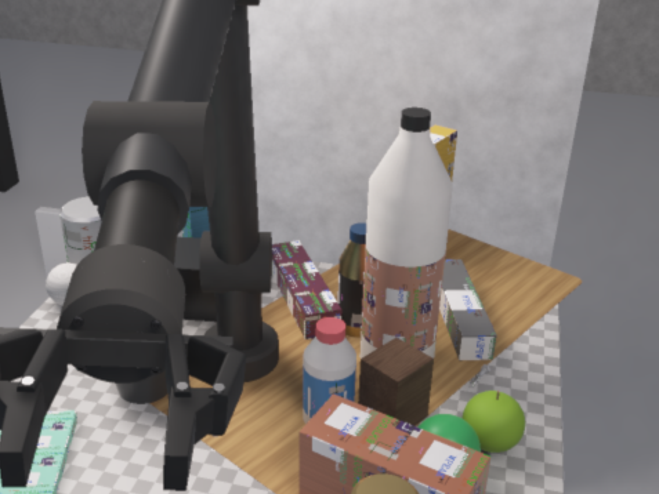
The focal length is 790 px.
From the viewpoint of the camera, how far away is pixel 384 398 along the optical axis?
82.0 centimetres

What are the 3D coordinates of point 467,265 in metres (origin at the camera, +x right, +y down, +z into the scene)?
(0.200, 0.027, 1.156)

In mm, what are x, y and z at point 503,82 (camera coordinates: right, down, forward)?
(281, -267, 1295)

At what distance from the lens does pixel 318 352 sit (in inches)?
31.68

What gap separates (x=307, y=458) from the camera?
72.7 cm

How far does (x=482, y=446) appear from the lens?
0.806 metres

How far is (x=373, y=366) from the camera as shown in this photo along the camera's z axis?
81.6 cm

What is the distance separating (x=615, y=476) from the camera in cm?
181.2

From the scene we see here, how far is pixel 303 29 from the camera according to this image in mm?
1328

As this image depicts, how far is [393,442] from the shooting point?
708 mm

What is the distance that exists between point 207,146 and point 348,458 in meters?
0.330

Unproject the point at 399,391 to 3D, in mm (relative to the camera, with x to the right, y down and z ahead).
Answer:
(71, 146, 804)

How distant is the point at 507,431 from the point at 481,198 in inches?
26.32

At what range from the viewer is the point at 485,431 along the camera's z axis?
796 millimetres
